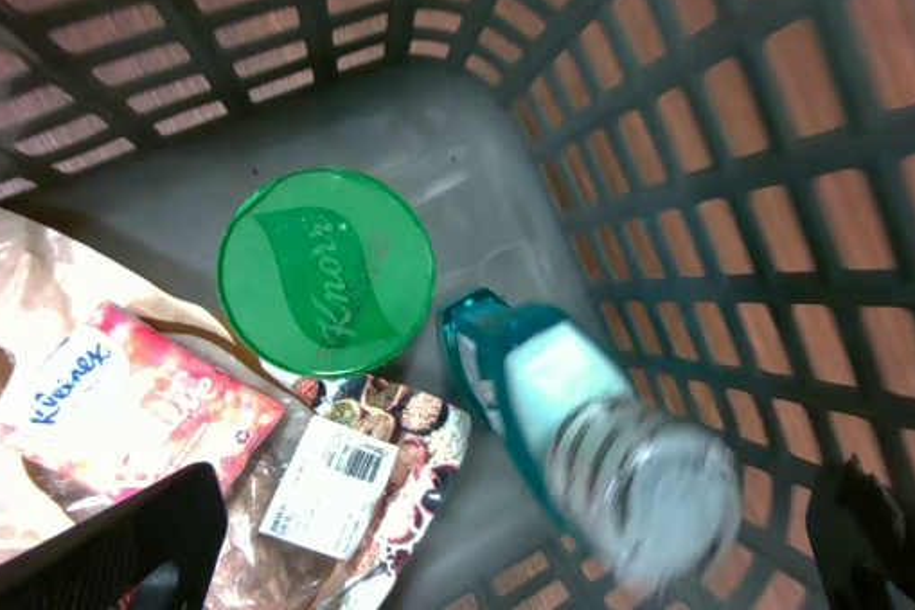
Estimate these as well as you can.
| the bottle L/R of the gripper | Right. |
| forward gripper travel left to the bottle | 14 mm. |
